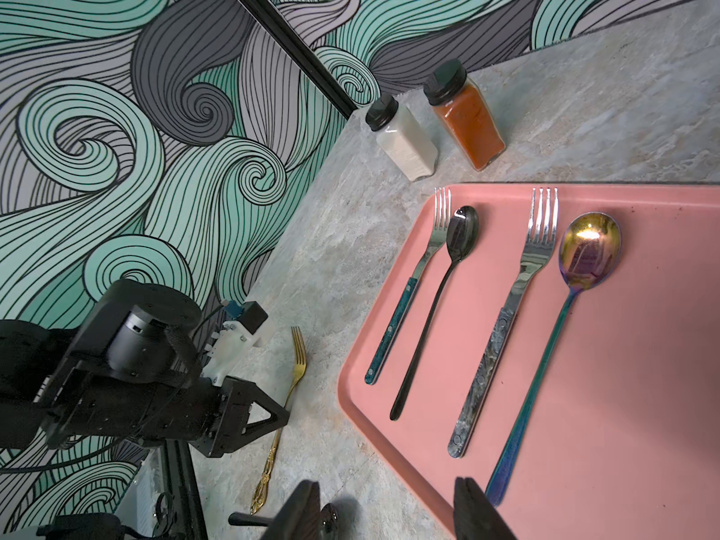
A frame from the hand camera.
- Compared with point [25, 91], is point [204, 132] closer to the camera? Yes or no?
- No.
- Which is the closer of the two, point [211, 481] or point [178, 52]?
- Point [211, 481].
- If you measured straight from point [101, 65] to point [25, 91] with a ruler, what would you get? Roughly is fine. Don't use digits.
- One hundred six millimetres.
